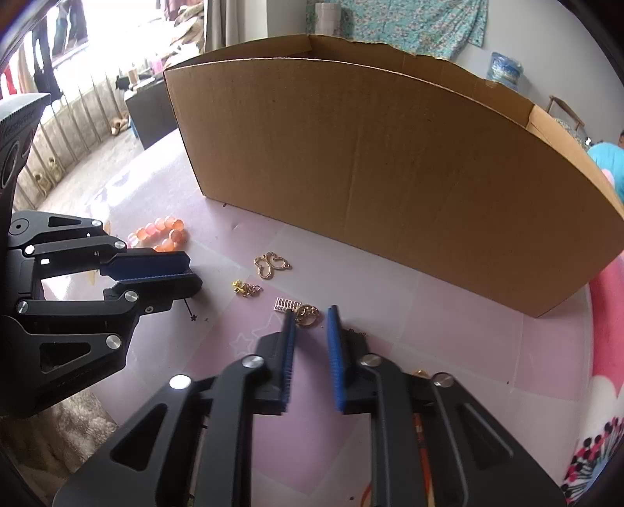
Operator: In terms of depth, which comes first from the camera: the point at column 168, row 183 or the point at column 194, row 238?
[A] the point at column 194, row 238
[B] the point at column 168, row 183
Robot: [A]
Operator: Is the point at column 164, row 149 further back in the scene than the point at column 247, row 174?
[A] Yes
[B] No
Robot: [A]
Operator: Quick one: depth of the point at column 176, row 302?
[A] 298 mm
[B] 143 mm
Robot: [B]
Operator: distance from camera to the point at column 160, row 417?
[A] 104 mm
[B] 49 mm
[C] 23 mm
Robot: [B]
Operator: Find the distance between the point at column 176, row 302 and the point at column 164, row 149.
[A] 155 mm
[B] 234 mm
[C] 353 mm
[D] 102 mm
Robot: [B]
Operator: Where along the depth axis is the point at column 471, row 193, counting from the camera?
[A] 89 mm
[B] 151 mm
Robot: [A]
